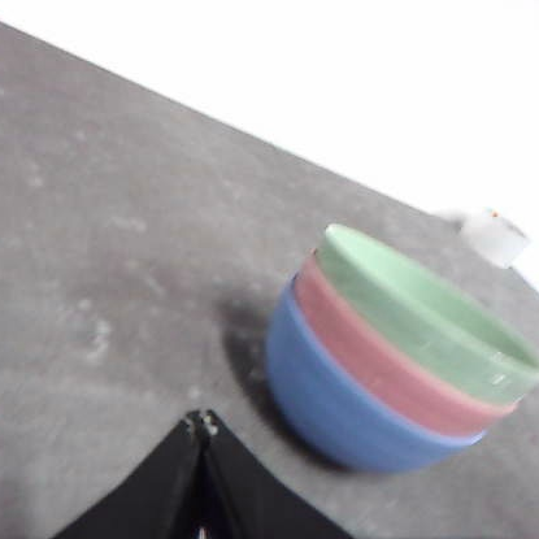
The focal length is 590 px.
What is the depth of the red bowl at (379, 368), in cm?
31.8
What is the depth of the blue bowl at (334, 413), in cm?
34.0
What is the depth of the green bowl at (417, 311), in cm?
30.8
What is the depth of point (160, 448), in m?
0.110
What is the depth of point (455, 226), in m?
1.128
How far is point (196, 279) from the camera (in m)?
0.474
